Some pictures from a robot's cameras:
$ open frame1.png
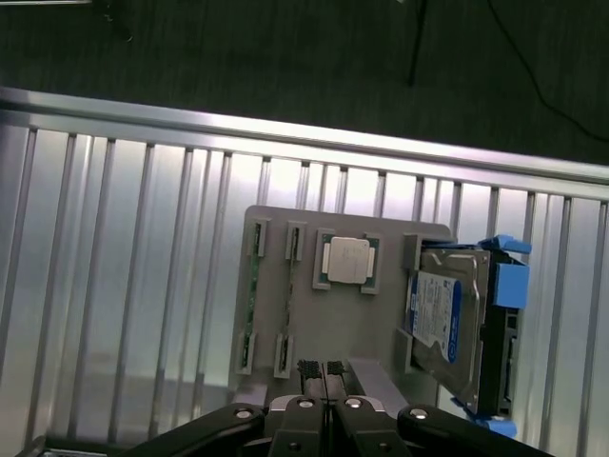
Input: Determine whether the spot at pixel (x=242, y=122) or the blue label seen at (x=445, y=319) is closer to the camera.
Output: The blue label seen at (x=445, y=319)
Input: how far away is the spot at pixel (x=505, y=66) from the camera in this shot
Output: Approximately 127.6 centimeters
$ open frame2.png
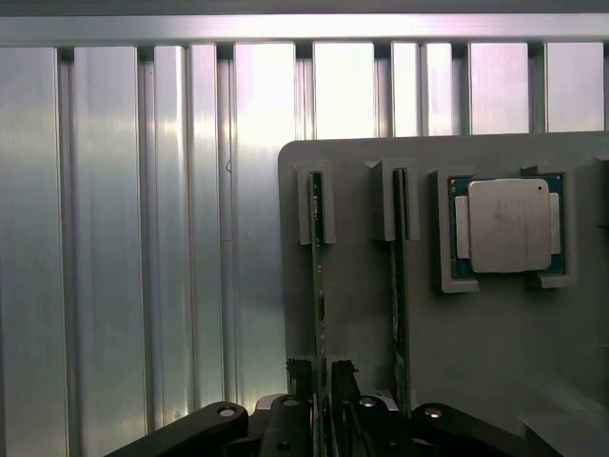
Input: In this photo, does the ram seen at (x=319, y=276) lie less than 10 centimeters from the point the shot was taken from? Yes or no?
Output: No
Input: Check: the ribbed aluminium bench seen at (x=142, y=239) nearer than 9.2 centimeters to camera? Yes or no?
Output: No
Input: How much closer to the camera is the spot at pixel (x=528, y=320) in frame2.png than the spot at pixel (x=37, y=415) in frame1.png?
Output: 18.2 centimeters
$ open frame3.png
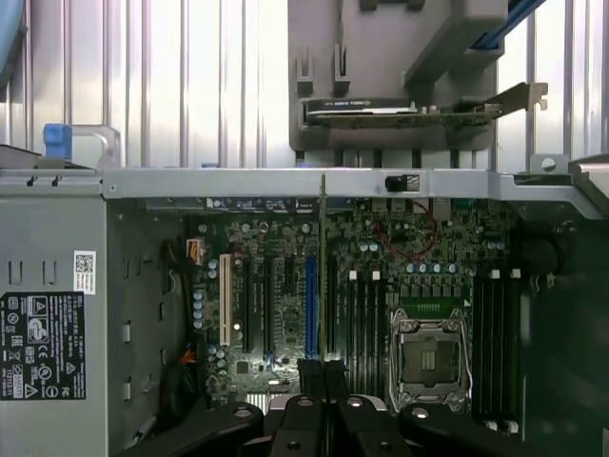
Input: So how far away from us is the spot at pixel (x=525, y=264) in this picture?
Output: Approximately 35.7 centimeters
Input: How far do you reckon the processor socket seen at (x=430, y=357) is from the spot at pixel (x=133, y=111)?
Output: Approximately 38.6 centimeters
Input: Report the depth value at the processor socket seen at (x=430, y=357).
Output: Approximately 36.4 centimeters
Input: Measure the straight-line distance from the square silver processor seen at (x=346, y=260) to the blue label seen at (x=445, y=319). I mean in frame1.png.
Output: Approximately 11.2 centimeters
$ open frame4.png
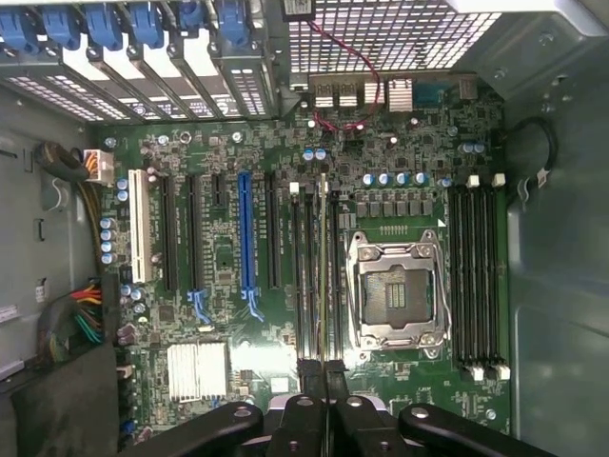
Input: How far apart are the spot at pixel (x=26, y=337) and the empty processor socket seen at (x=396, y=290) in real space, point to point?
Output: Approximately 25.1 centimeters
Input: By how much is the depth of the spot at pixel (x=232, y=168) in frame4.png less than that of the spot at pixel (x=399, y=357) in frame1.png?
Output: 6.1 centimeters
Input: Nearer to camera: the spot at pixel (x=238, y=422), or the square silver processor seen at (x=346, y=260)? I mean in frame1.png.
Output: The spot at pixel (x=238, y=422)
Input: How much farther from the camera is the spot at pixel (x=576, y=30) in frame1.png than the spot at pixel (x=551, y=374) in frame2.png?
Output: 111.3 centimeters
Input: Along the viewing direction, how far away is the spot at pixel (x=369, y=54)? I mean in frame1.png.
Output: Approximately 125.2 centimeters
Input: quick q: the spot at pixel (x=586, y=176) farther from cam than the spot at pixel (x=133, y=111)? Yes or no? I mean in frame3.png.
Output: No
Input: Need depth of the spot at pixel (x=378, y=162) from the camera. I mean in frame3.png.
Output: Approximately 38.4 centimeters
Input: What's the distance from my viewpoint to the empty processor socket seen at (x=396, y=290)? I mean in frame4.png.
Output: Approximately 29.7 centimeters
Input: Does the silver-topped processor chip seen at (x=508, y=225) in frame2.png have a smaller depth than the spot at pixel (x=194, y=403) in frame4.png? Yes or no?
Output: Yes
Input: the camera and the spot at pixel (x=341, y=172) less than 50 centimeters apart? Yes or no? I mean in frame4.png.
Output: Yes
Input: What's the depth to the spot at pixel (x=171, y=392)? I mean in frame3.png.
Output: Approximately 29.9 centimeters
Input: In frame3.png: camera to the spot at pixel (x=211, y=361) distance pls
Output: Approximately 35.7 centimeters
